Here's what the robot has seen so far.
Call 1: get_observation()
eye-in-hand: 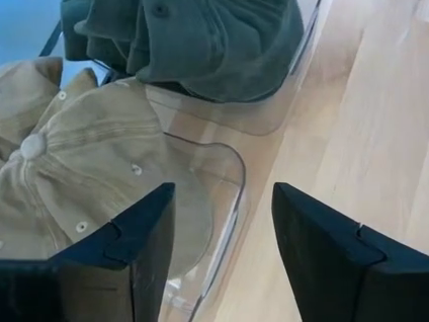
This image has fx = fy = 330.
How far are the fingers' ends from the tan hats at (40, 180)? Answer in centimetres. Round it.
15
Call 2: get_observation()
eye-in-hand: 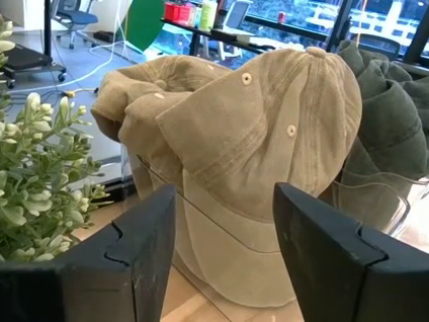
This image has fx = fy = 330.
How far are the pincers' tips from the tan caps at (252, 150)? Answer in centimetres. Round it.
12
